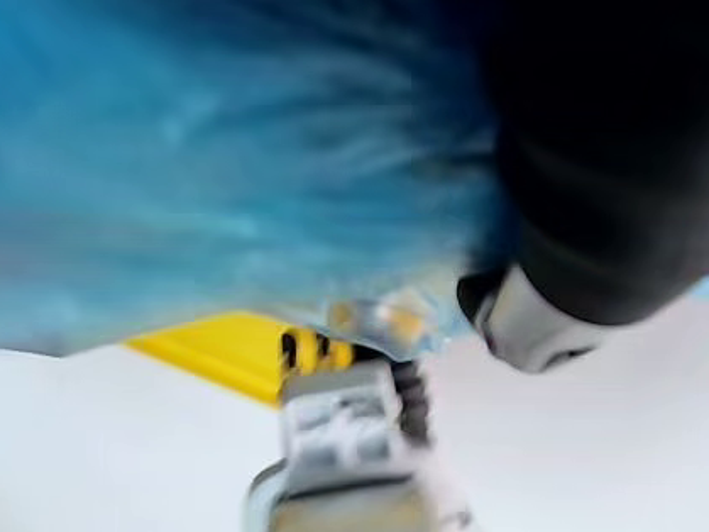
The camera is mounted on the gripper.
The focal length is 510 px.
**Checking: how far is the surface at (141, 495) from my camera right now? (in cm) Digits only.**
45.0

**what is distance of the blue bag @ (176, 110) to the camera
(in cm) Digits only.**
8.5

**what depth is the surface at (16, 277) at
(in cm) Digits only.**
10.5

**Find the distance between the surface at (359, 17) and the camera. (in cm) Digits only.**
7.9

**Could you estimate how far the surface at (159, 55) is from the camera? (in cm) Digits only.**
8.1

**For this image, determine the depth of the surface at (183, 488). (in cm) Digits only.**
43.4

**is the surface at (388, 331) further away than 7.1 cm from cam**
yes

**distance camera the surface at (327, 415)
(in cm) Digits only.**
16.8

